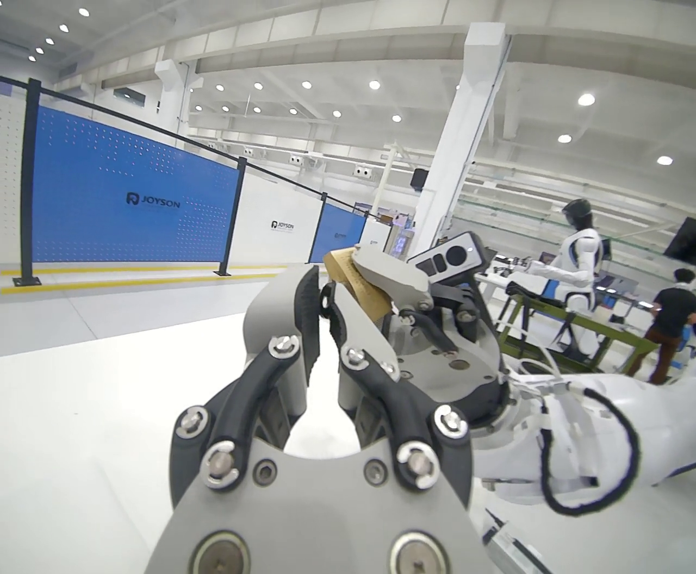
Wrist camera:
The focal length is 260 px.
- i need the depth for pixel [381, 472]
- 6.6 centimeters
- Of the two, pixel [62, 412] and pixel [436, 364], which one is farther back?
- pixel [62, 412]
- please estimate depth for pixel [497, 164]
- 615.4 centimeters
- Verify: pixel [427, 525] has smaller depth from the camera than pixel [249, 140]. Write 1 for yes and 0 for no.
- 1
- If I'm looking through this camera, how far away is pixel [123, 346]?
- 41.1 centimeters
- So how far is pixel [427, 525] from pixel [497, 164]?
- 797.6 centimeters
